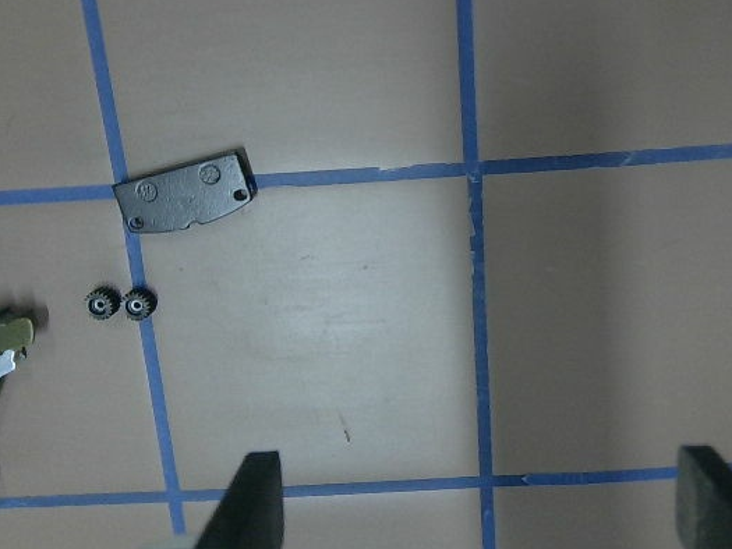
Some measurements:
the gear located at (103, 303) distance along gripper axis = 0.292 metres
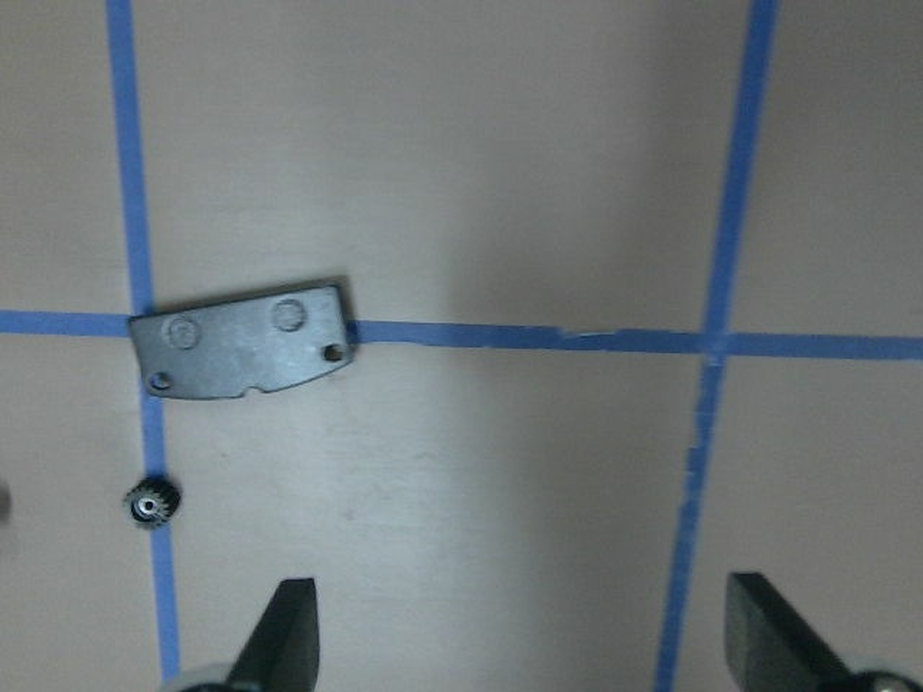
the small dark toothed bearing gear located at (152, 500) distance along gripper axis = 0.133 metres
